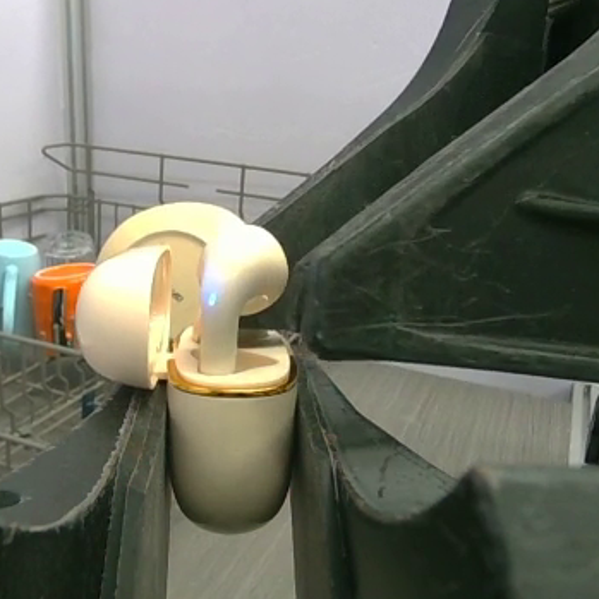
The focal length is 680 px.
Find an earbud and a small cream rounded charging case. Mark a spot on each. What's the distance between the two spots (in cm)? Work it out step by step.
Earbud: at (242, 278), depth: about 11.0 cm
Small cream rounded charging case: at (232, 423), depth: about 10.8 cm
Offset in the image plane: about 2.3 cm
Depth offset = 11.0 - 10.8 = 0.2 cm
Straight-line distance = sqrt(offset in the image plane^2 + depth offset^2) = sqrt(2.3^2 + 0.2^2) = 2.3 cm
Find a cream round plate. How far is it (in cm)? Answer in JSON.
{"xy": [186, 225], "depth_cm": 12.6}
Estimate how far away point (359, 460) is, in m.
0.088
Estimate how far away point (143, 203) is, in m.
0.986
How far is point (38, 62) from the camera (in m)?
0.918
